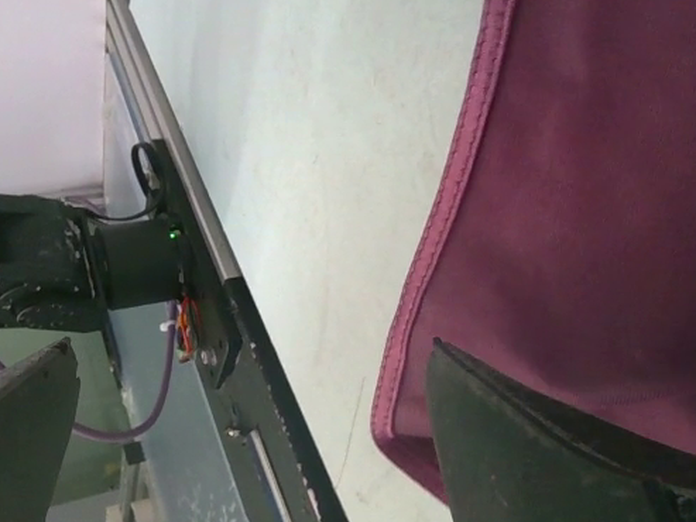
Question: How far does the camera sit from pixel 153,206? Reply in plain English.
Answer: Depth: 0.45 m.

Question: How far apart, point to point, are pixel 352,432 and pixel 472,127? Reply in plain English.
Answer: My estimate is 0.16 m.

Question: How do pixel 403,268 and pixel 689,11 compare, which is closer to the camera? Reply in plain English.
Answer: Pixel 689,11 is nearer.

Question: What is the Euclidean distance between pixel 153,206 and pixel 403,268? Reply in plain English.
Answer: Estimated: 0.28 m.

